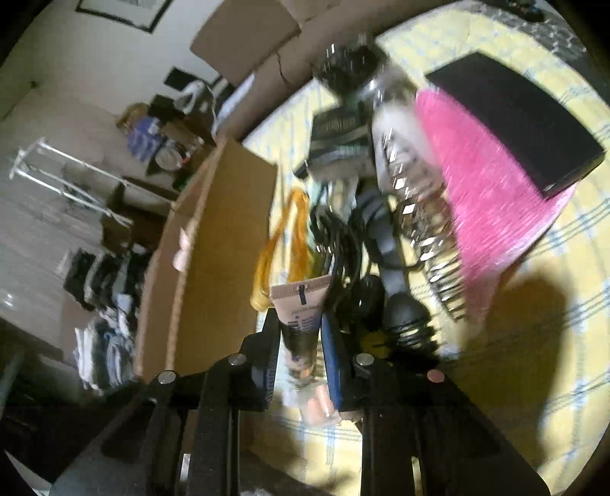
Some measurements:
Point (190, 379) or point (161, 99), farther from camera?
point (161, 99)
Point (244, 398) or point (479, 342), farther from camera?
point (479, 342)
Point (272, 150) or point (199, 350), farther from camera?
point (272, 150)
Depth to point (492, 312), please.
3.8 inches
